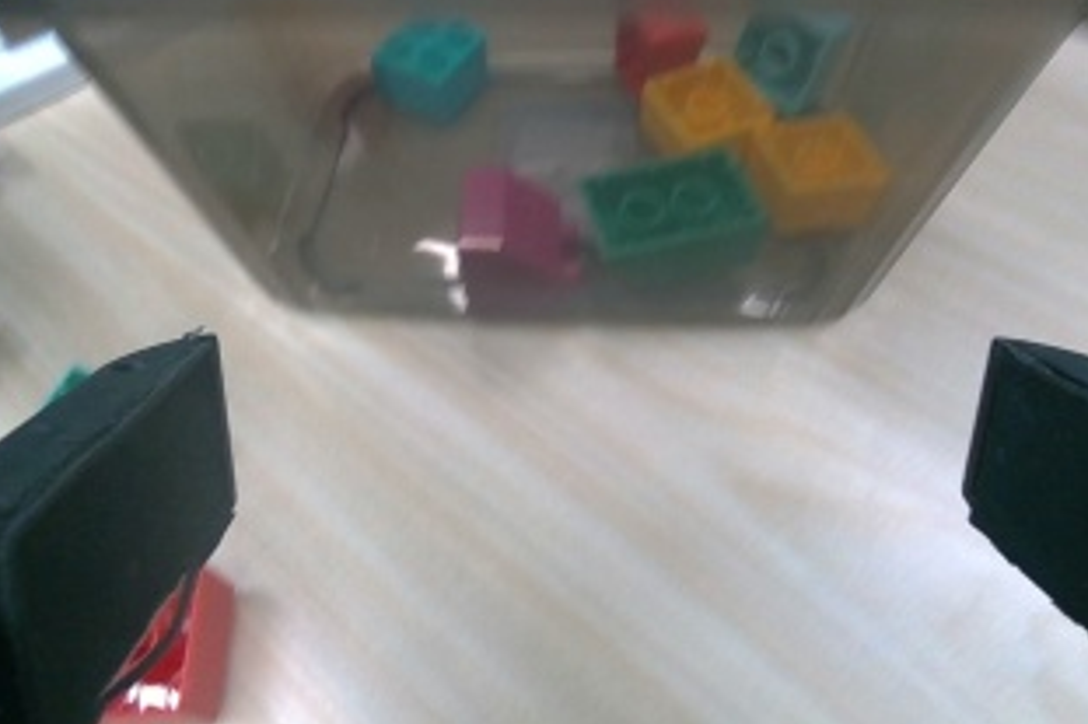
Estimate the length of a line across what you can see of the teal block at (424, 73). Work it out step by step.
True span ≈ 2.2 cm
Edge pixels: (372, 73), (484, 73)
Span in the image = 484 - 372 = 112 px
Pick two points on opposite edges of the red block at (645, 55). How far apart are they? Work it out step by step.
True span ≈ 1.5 cm
Edge pixels: (617, 55), (697, 55)
Span in the image = 697 - 617 = 80 px
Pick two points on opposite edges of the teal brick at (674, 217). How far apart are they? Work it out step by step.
True span ≈ 4.0 cm
Edge pixels: (598, 234), (758, 200)
Span in the image = sqrt((758 - 598)^2 + (234 - 200)^2) = 164 px
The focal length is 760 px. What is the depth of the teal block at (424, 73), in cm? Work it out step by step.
Depth = focal length * true span / span in the image = 760 * 2.2 / 112 = 14.9 cm
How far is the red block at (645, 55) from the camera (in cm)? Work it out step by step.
Depth = focal length * true span / span in the image = 760 * 1.5 / 80 = 14.2 cm
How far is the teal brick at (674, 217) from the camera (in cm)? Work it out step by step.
Depth = focal length * true span / span in the image = 760 * 4.0 / 164 = 18.5 cm
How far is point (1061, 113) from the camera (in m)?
0.28
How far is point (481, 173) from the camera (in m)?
0.17
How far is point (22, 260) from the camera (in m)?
0.27
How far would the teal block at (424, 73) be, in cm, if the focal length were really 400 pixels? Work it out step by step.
Depth = focal length * true span / span in the image = 400 * 2.2 / 112 = 7.9 cm
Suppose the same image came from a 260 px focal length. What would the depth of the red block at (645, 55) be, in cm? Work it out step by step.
Depth = focal length * true span / span in the image = 260 * 1.5 / 80 = 4.9 cm
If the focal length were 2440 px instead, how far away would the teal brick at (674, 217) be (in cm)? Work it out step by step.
Depth = focal length * true span / span in the image = 2440 * 4.0 / 164 = 59.5 cm
